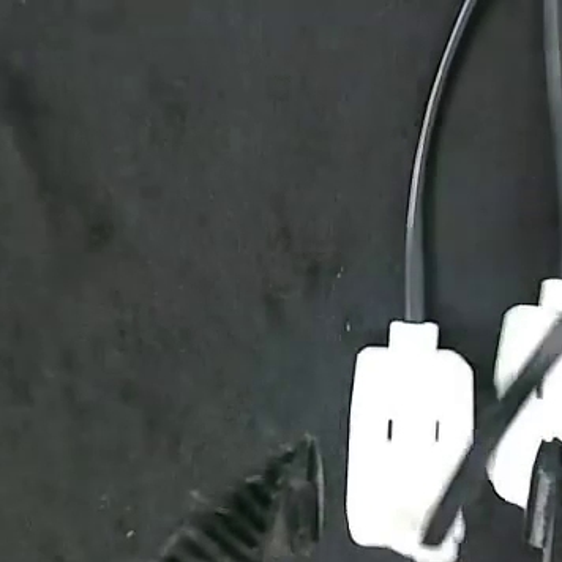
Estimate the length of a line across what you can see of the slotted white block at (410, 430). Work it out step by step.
Physical size: about 6.0 cm
Endpoints: (400, 552), (419, 324)
Apparent size = sqrt((419 - 400)^2 + (552 - 324)^2) = 229 px
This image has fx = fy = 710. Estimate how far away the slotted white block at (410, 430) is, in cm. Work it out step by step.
Depth = focal length * physical size / apparent size = 710 * 6.0 / 229 = 18.6 cm
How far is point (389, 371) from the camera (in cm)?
18.2
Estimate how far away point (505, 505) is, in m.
0.202
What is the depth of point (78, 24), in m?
0.166
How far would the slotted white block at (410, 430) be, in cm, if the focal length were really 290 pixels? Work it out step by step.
Depth = focal length * physical size / apparent size = 290 * 6.0 / 229 = 7.6 cm
